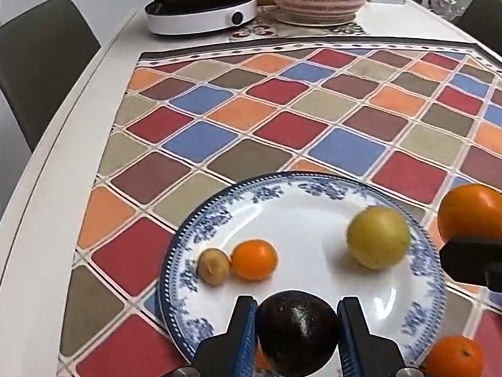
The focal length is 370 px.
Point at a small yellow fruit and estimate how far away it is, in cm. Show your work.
Location: (212, 262)
Edges: (213, 248), (213, 285)
Size in the image = 285 - 248 = 37 px
Actual size ≈ 2.7 cm
Depth = focal length · actual size / size in the image = 370 · 2.7 / 37 = 27.0 cm
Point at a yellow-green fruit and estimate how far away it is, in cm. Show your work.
Location: (379, 237)
Edges: (356, 260), (401, 214)
Size in the image = √((401 - 356)² + (260 - 214)²) = 64 px
Actual size ≈ 4.8 cm
Depth = focal length · actual size / size in the image = 370 · 4.8 / 64 = 27.8 cm
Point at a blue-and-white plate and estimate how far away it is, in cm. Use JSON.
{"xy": [302, 213], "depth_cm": 32.7}
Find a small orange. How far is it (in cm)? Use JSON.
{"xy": [457, 361], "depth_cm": 20.3}
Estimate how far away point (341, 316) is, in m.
0.110
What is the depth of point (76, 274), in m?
0.277
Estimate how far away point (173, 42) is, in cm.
65.9
